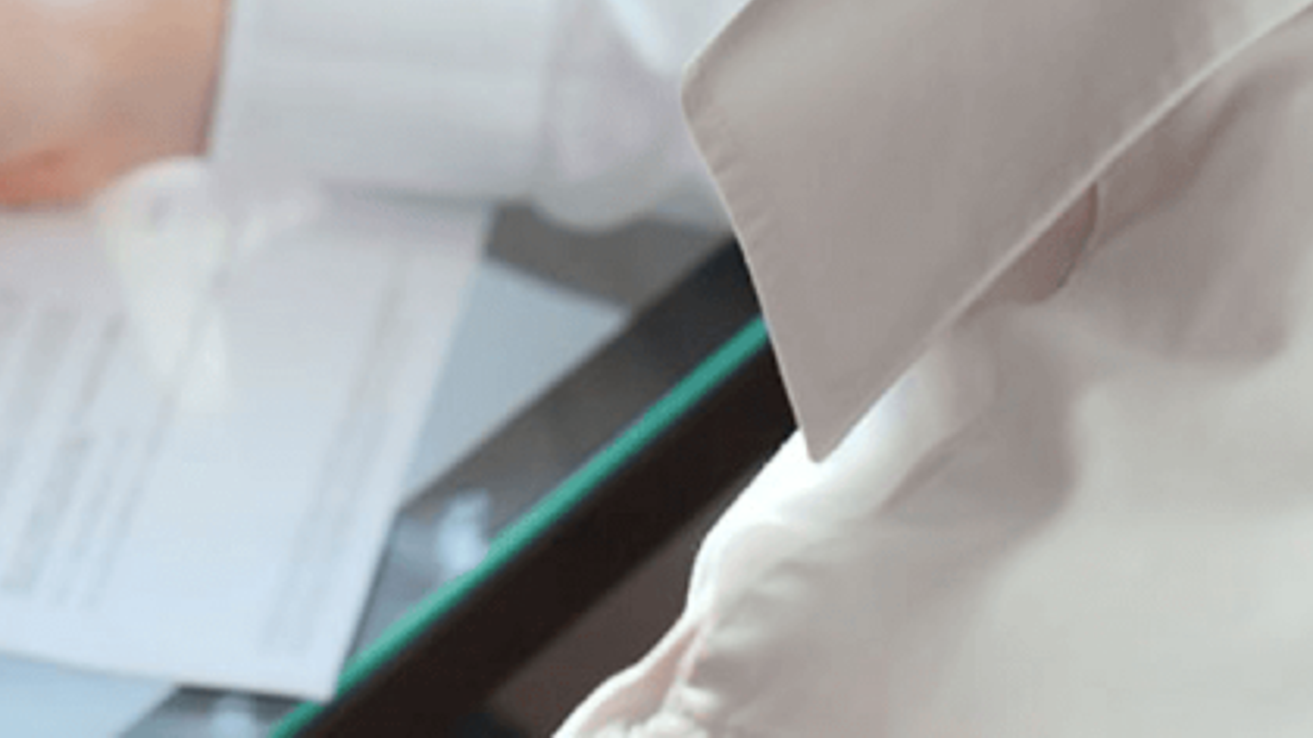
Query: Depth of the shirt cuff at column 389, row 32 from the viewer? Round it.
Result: 109 centimetres.
